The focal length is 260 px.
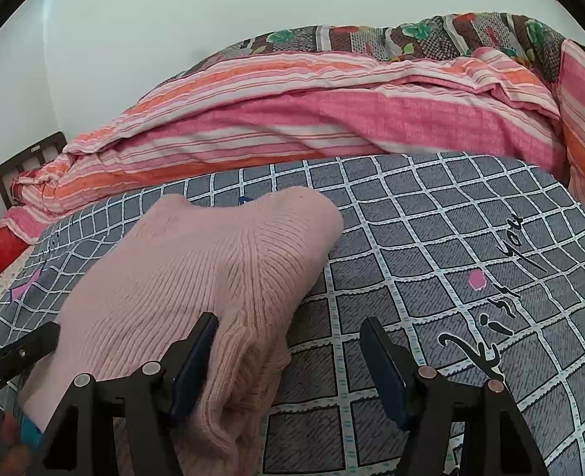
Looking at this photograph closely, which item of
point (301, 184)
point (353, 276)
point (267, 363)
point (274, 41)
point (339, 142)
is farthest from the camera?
point (274, 41)

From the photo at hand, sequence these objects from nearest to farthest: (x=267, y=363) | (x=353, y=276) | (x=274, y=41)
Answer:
(x=267, y=363)
(x=353, y=276)
(x=274, y=41)

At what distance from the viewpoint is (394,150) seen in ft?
1.031

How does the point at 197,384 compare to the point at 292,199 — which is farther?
the point at 292,199

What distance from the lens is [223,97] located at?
338mm

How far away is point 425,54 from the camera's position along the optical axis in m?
0.340

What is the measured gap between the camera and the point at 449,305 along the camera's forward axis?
0.139m

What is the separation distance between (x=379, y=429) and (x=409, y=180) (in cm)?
26.0

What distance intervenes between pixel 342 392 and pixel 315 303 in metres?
0.068

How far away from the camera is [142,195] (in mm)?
352

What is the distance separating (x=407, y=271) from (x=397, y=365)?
0.115m

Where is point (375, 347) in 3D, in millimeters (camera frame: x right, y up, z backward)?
(32, -42, -90)

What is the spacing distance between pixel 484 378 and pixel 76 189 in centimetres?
78.6

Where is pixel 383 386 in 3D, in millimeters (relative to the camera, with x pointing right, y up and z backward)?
(33, -53, -77)

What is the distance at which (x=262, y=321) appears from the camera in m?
0.110

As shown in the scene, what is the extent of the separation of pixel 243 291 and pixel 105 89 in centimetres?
104.8

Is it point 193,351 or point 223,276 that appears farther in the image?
point 223,276

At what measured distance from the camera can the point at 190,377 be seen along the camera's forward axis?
73 millimetres

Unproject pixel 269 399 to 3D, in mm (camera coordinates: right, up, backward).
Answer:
(-11, -79, -107)

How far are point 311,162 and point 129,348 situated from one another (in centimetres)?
28.7

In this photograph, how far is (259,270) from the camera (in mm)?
131

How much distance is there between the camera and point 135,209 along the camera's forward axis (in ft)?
1.144

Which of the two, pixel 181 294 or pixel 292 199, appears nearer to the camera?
pixel 181 294
